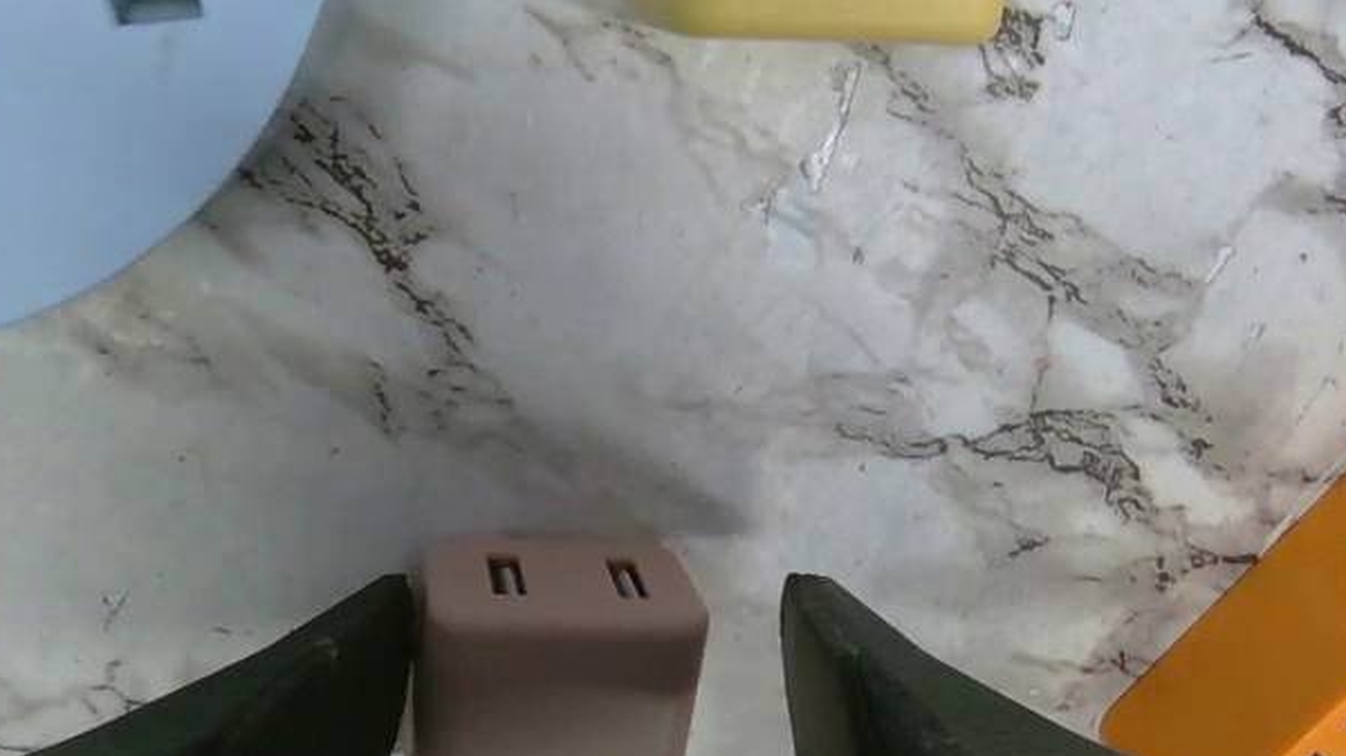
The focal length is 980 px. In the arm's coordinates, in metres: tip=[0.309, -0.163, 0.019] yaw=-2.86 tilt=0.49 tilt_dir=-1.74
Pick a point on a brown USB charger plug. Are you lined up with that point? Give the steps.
Brown USB charger plug: at (566, 618)
Spot straight below the gripper: (596, 594)
Offset right in the picture ≈ -0.008 m
Offset up in the picture ≈ 0.010 m (as if seen from straight overhead; perspective puts the point's pixel below the landing spot)
Picture right, in the arm's axes = (cos(yaw), sin(yaw)) = (cos(-2.86), sin(-2.86)) = (-0.961, -0.278)
Picture up, in the arm's axes = (-sin(yaw), cos(yaw)) = (0.278, -0.961)
Move = offset right × picture right + offset up × picture up = -0.008 × (-0.961, -0.278) + 0.010 × (0.278, -0.961) = (0.010, -0.007) m
New position = tip + move = (0.309, -0.163) + (0.010, -0.007) = (0.319, -0.170) m
Distance to move = √(0.010² + (-0.007)²) = 0.012 m
Lined up (within 0.02 m)? 0.012 < 0.02, so yes
